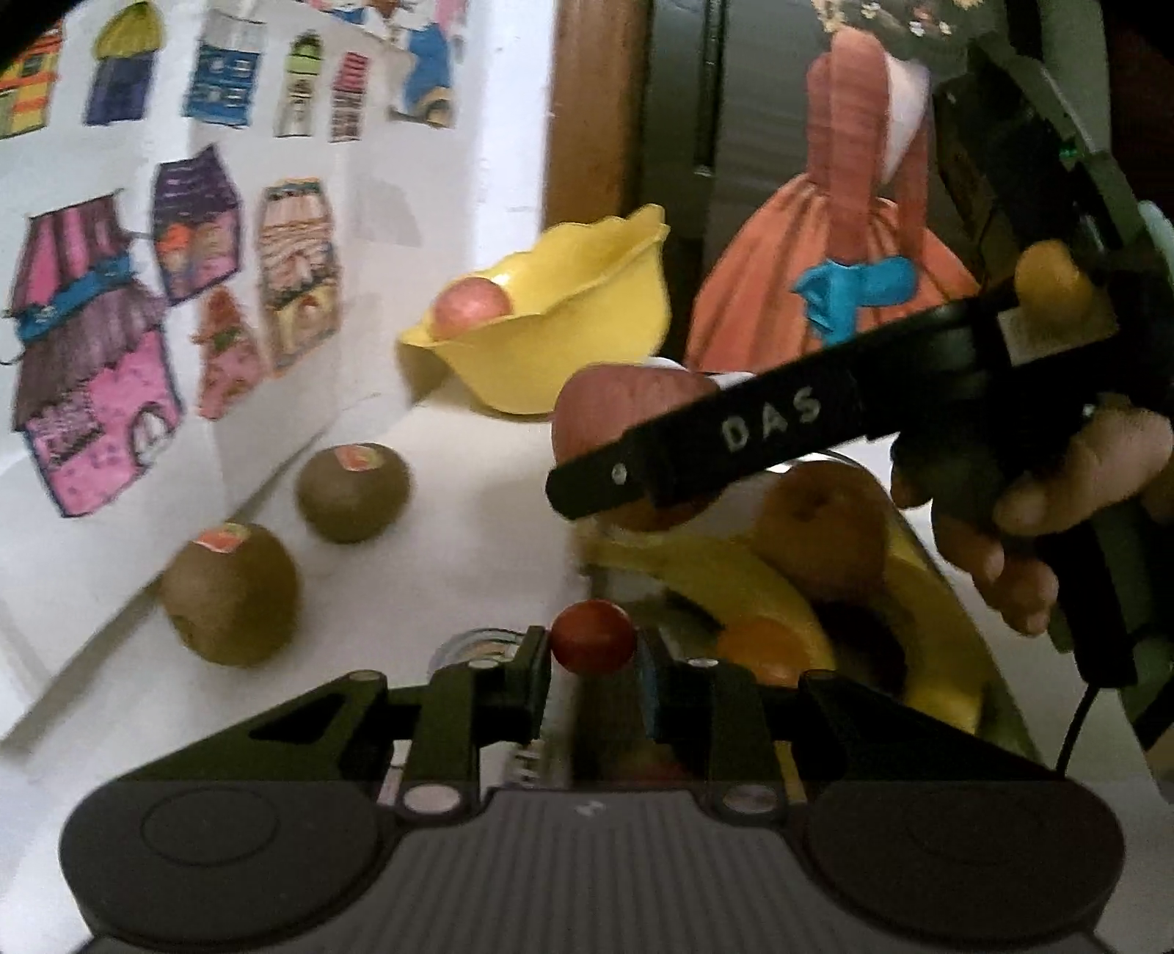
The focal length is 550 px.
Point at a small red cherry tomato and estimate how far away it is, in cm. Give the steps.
Position in the image: (593, 635)
Opposite edges: (550, 646), (635, 629)
Size in pixels = sqrt((635 - 550)^2 + (646 - 629)^2) = 87 px
Real size ≈ 2.1 cm
Depth = focal length * real size / size in pixels = 550 * 2.1 / 87 = 13.3 cm
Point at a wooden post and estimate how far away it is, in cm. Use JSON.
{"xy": [599, 103], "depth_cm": 43.1}
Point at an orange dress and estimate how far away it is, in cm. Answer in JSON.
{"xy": [830, 243], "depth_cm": 72.2}
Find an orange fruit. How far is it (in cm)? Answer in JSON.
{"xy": [764, 646], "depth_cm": 15.3}
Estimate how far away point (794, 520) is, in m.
0.217
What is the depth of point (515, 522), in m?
0.294
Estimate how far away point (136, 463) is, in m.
0.156
